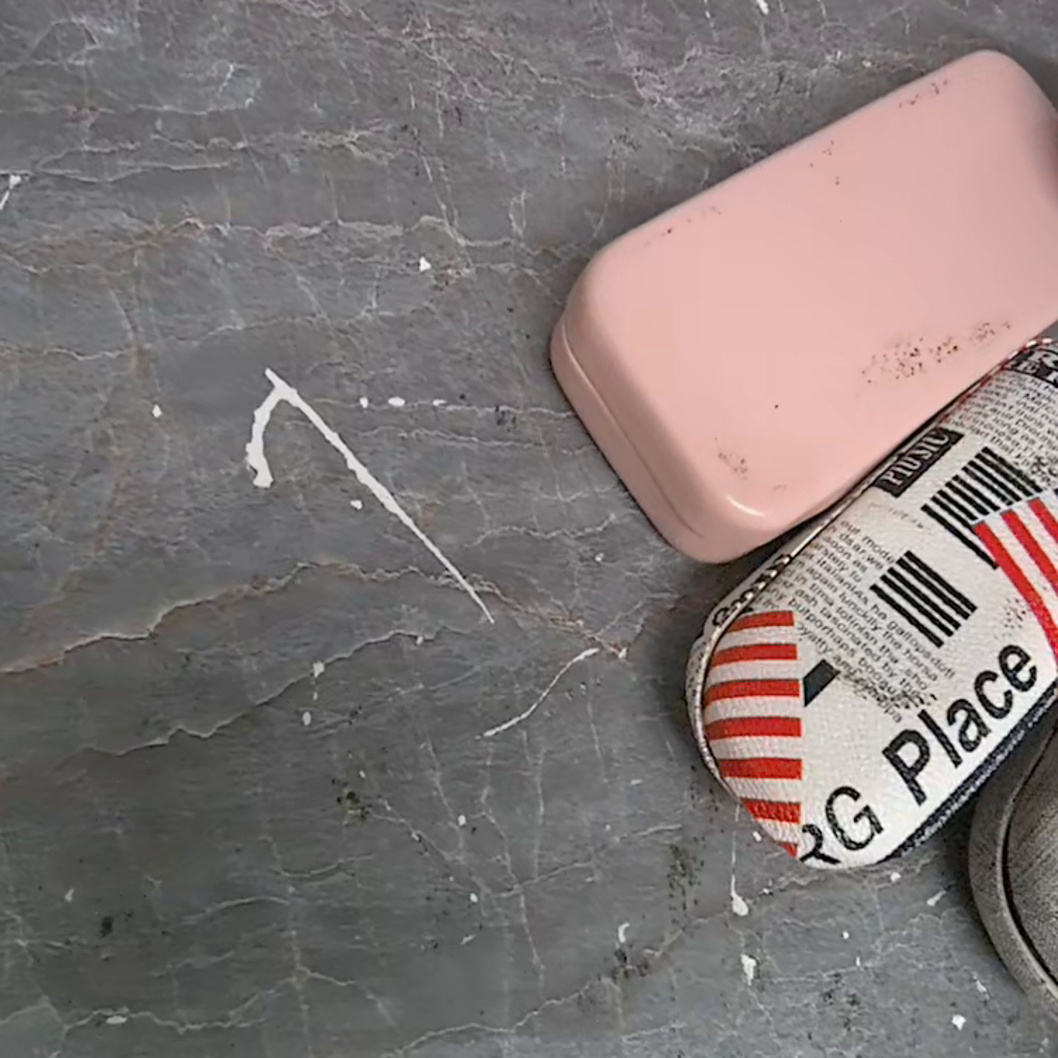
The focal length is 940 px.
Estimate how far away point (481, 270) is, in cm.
22.7
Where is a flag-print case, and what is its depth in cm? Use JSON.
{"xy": [884, 657], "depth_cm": 19.5}
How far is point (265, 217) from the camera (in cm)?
21.3
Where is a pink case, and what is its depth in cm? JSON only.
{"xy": [799, 311], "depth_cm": 21.2}
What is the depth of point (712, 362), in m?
0.203
